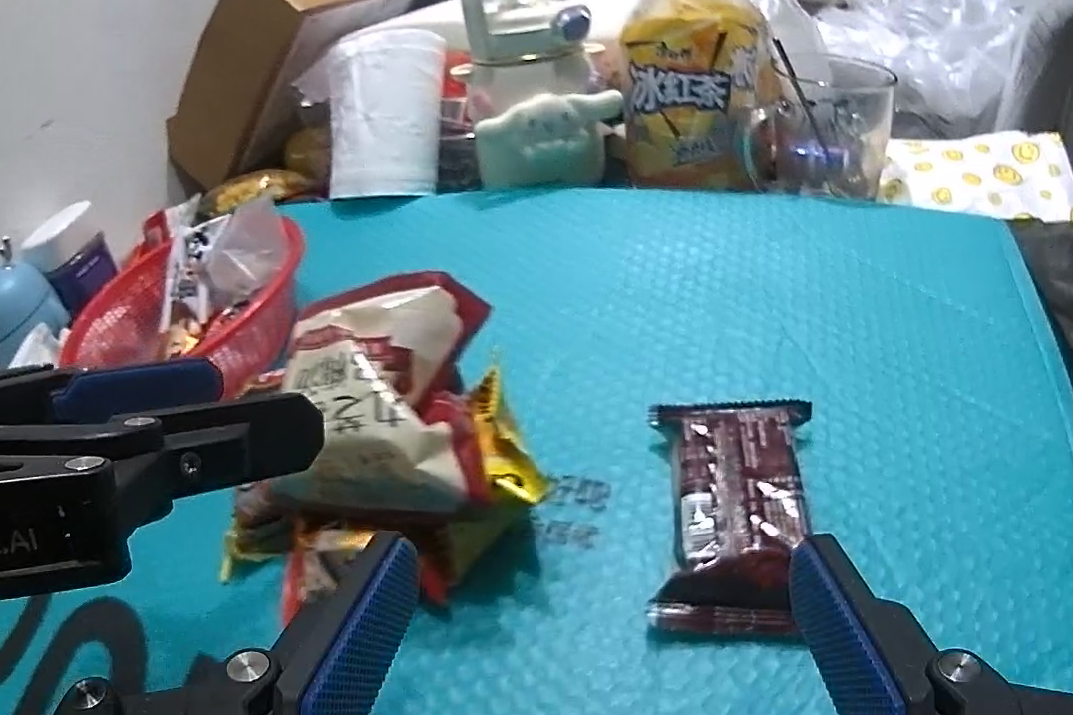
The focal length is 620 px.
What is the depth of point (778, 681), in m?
0.183
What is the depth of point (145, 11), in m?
0.412
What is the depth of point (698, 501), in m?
0.215
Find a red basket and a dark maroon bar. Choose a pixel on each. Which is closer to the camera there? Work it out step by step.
Red basket: at (259, 314), depth ≈ 28.1 cm
Dark maroon bar: at (738, 504), depth ≈ 21.1 cm
Depths: 21.1 < 28.1
Closer to the camera: dark maroon bar
